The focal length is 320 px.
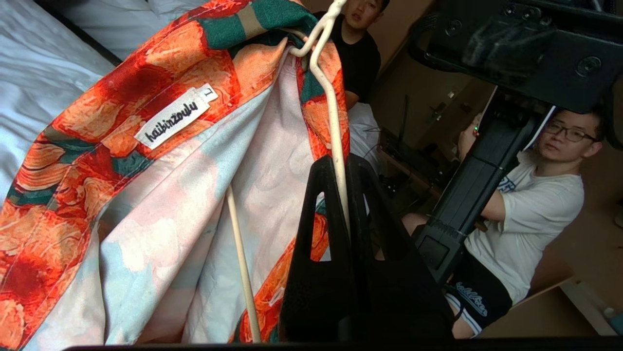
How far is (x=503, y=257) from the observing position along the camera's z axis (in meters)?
1.263

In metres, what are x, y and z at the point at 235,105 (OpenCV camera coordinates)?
(-0.043, -0.043, 0.182)

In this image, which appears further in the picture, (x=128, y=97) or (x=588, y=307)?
(x=588, y=307)

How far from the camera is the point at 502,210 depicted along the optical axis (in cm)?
108.4

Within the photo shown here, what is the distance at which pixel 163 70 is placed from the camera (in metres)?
0.165

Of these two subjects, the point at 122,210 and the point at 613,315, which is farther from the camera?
the point at 613,315

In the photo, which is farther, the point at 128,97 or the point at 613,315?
the point at 613,315

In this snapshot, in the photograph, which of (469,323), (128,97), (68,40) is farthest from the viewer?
(469,323)

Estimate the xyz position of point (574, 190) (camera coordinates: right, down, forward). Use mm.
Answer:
(889, 39, 1046)

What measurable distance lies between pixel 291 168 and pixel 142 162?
9.4 cm

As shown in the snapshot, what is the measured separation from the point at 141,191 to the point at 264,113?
0.098 metres

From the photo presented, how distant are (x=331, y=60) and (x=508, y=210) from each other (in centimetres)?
114.6

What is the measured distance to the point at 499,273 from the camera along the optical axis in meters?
1.298

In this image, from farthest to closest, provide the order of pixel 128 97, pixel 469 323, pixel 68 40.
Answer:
pixel 469 323, pixel 68 40, pixel 128 97

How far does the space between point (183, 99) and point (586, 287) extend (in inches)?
71.94

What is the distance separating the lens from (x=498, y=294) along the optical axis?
1.260 metres

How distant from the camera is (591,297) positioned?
4.391ft

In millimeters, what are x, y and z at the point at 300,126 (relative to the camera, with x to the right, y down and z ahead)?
(-6, -33, 196)

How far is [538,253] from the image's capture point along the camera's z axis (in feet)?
4.028

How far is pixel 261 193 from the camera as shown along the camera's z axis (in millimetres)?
214

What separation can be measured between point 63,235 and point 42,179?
0.037 m

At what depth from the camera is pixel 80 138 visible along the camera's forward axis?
0.589 ft

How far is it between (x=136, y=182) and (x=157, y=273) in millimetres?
61
